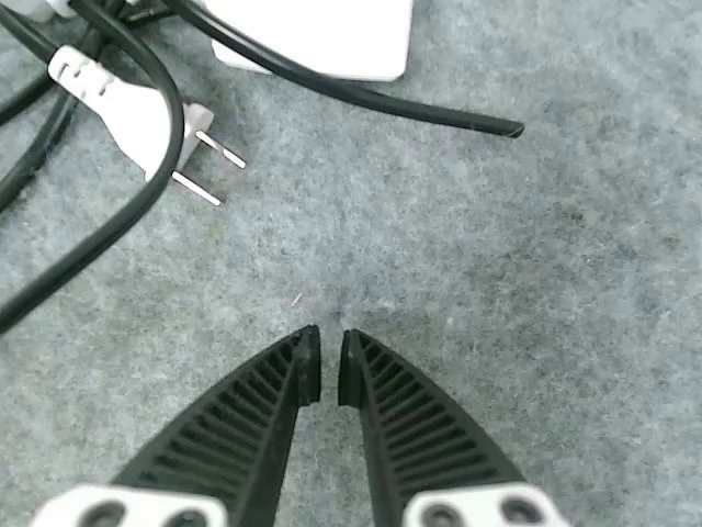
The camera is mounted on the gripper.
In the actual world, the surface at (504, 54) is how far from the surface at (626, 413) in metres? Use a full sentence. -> The surface at (626, 413) lies at a distance from the surface at (504, 54) of about 0.113 m.
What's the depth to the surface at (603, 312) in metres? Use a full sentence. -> Along the camera's viewing axis, the surface at (603, 312) is 0.147 m out.
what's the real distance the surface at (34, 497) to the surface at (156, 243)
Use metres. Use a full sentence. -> The surface at (156, 243) lies at a distance from the surface at (34, 497) of about 0.074 m.
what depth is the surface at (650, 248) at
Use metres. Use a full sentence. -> The camera sees the surface at (650, 248) at a depth of 0.149 m.
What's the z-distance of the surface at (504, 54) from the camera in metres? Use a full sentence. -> Measured from the camera, the surface at (504, 54) is 0.151 m away.
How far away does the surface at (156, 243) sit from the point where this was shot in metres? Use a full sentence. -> Measured from the camera, the surface at (156, 243) is 0.138 m away.
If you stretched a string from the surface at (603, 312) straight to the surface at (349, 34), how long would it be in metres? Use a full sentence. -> The actual distance between the surface at (603, 312) and the surface at (349, 34) is close to 0.106 m.
